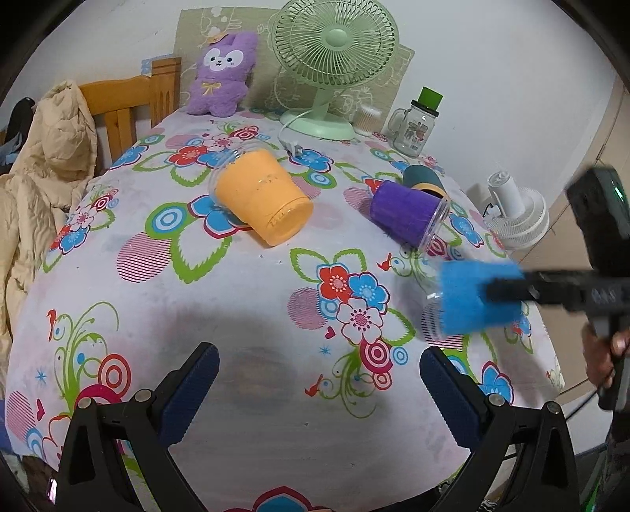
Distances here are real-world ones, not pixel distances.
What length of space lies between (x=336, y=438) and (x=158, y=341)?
0.139m

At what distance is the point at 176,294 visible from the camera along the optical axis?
6.54 inches

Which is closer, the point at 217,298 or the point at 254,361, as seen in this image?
the point at 254,361

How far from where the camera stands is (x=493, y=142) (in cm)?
59.6

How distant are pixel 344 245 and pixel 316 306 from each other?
8.3 cm

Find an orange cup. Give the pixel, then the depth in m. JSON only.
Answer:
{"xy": [261, 194], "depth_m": 0.185}

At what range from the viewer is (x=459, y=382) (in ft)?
0.247

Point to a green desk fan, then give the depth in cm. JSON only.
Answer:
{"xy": [335, 66], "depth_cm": 29.6}

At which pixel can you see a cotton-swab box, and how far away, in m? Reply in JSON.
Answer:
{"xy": [365, 117], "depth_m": 0.491}

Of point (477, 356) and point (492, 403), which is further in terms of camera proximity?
point (477, 356)

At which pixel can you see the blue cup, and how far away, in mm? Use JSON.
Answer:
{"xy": [478, 294], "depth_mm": 150}

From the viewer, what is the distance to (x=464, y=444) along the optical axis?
0.059m

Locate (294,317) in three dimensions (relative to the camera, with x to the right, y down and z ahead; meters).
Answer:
(-0.017, 0.033, 0.183)

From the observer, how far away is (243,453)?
113 millimetres

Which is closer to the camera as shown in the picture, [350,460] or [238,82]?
[350,460]

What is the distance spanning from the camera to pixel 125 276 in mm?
159

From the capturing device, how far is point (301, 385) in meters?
0.152

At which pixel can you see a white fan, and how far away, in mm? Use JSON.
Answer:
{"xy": [516, 208], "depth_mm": 593}

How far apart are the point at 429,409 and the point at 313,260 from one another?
0.167m

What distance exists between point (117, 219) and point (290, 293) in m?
0.208

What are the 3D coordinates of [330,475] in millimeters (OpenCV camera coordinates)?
(9, 128, 115)

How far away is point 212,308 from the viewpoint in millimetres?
168

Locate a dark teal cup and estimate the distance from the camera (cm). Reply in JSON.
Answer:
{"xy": [423, 179], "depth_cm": 30.2}
